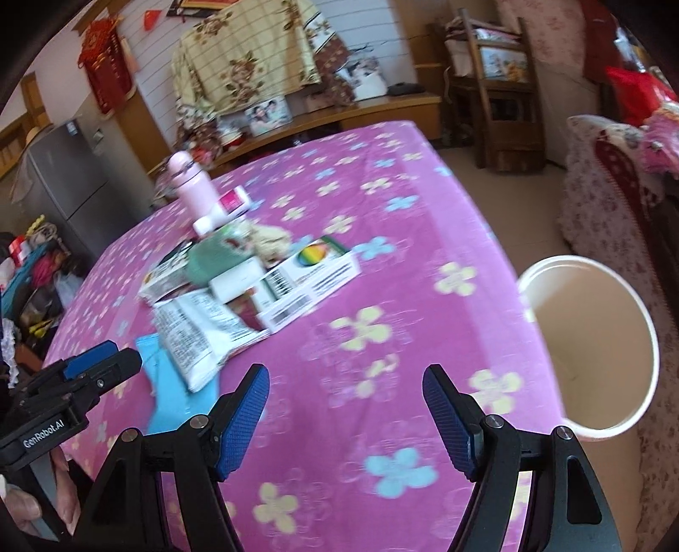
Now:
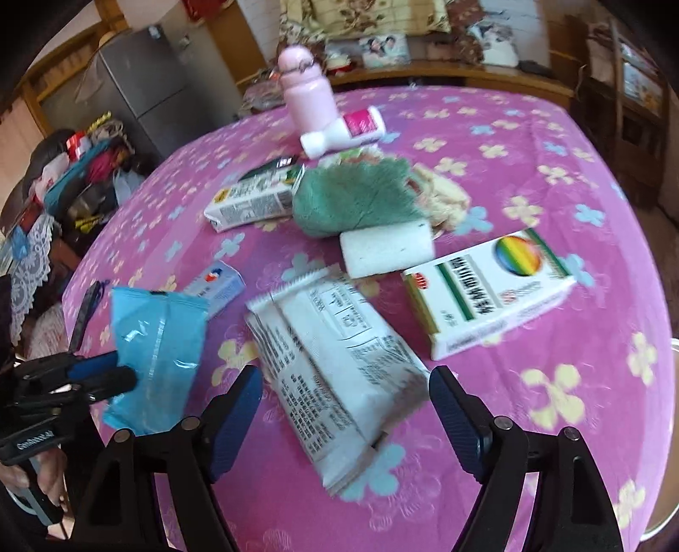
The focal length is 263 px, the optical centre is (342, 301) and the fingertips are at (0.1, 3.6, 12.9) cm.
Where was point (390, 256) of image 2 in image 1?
[239, 284]
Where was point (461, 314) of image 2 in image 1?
[272, 299]
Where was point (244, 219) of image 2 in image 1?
[166, 291]
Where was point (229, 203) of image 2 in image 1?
[154, 282]
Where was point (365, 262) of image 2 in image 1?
[226, 292]
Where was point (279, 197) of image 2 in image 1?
[182, 270]
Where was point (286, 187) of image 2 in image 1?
[186, 262]
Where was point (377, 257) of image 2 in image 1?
[232, 287]
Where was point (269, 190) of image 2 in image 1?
[176, 266]
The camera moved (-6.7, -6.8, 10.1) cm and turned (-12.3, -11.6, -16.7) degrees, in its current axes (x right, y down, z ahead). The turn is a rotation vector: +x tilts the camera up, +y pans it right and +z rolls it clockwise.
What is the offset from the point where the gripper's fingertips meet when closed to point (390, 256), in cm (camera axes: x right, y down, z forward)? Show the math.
Same point in image 1: (239, 284)
Lens distortion: too large to triangulate
Depth ≈ 15.7 cm
Right of the camera ≈ 3.0 cm
Down from the camera ≈ -2.8 cm
Offset = (right, down, depth) − fingertips = (3.0, -2.8, 15.7) − (0.1, 3.6, 12.9) = (2.9, -6.4, 2.8) cm
Would closing now pinch that exact spot? no
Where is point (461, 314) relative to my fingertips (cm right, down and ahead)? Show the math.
Same point in image 1: (272, 299)
Lens distortion: too large to triangulate
Depth ≈ 12.6 cm
Right of the camera ≈ 6.2 cm
Down from the camera ≈ 0.6 cm
Offset = (right, down, depth) − fingertips = (6.2, 0.6, 12.6) − (0.1, 3.6, 12.9) = (6.1, -3.0, -0.3) cm
Would closing now pinch that exact spot? no
